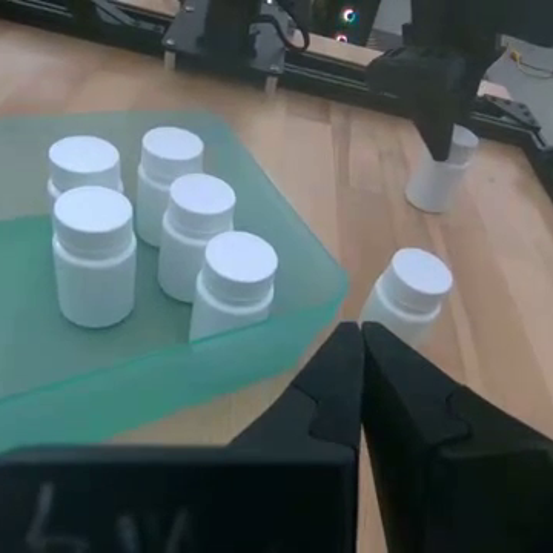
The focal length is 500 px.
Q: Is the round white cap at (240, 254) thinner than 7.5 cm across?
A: yes
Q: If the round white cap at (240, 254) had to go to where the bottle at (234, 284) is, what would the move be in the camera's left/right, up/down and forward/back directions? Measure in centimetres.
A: 0.2 left; 1.5 down; 1.0 back
